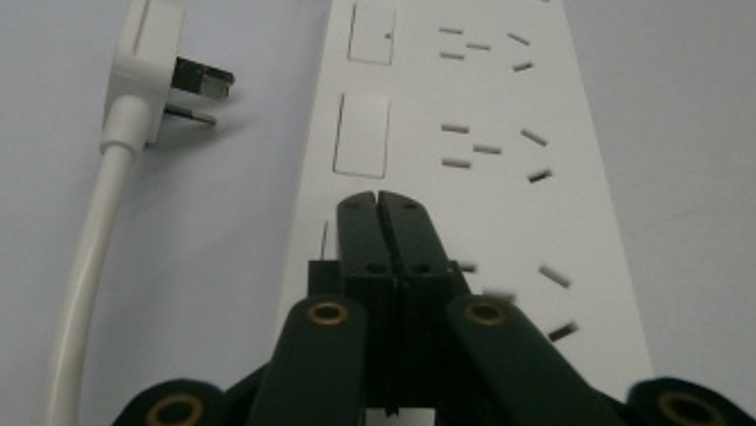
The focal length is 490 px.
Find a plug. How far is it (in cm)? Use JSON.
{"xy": [150, 71], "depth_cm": 13.6}
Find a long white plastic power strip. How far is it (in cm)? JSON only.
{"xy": [451, 123], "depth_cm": 14.4}
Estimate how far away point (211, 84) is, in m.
0.156
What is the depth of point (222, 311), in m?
0.135
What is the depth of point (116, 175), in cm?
12.7
